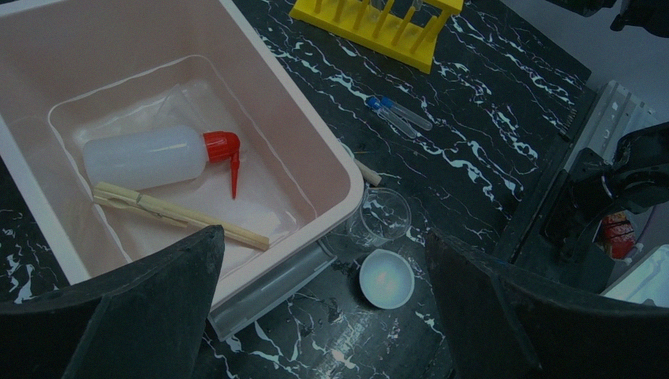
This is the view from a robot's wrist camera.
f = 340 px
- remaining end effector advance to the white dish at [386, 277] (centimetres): 9.4
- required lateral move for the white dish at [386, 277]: right
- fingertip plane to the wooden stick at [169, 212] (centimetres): 12.0
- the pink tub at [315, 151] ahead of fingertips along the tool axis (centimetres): 14.3
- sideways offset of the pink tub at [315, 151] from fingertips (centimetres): 0.9 to the left
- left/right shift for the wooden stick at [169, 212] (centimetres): 15.7 to the left
